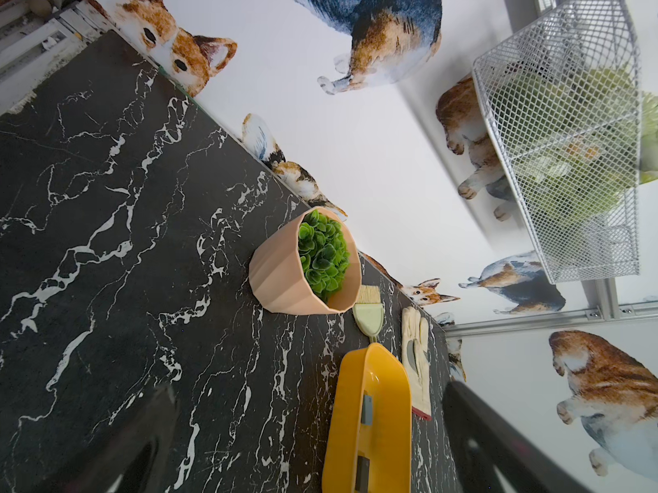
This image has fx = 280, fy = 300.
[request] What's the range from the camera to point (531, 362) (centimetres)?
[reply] 85.7 cm
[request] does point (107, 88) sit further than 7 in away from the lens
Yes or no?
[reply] yes
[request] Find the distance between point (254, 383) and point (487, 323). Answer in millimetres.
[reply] 860 mm
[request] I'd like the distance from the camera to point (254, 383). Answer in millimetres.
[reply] 363 mm
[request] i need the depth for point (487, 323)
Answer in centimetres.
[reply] 95.4 cm
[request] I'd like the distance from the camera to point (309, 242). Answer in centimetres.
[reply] 36.0 cm
